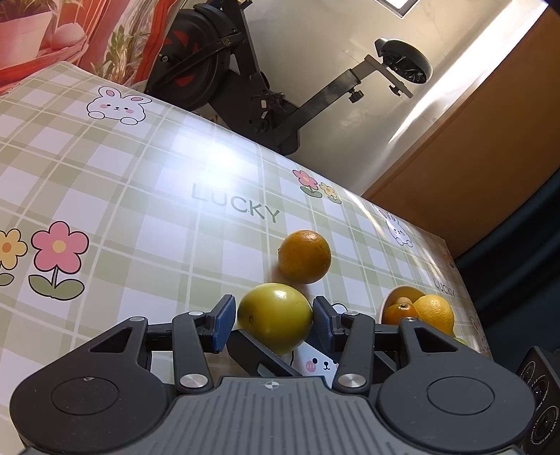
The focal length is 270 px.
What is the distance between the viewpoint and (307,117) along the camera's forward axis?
899 mm

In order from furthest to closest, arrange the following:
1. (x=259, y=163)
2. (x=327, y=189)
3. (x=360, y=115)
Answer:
1. (x=360, y=115)
2. (x=327, y=189)
3. (x=259, y=163)

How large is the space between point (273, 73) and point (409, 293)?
1.17 meters

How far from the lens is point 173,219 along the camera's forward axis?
0.638 feet

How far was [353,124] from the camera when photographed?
46.39 inches

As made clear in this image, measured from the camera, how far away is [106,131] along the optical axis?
0.674 ft

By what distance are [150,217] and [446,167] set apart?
0.62 m

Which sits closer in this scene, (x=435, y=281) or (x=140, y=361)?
(x=140, y=361)

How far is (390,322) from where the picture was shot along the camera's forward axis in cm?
22.1

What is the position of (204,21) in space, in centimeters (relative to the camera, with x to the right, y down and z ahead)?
(-27.4, -77.8, 75.6)

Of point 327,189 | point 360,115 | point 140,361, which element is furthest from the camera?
point 360,115

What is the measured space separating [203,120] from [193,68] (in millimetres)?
779

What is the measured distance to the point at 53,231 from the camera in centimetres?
12.7

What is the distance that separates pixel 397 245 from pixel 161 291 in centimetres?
36.6

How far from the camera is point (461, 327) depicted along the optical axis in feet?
1.23

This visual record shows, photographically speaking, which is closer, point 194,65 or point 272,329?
point 272,329

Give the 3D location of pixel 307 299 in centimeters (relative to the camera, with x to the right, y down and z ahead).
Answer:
(2.4, 6.1, 22.2)

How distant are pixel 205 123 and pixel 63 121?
0.18 m

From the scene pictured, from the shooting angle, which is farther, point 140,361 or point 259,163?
point 259,163

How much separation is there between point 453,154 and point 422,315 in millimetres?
455

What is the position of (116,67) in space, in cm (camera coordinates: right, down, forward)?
(-46.0, -46.5, 56.1)

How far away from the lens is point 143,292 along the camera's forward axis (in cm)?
14.7

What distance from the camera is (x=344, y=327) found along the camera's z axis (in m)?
0.11
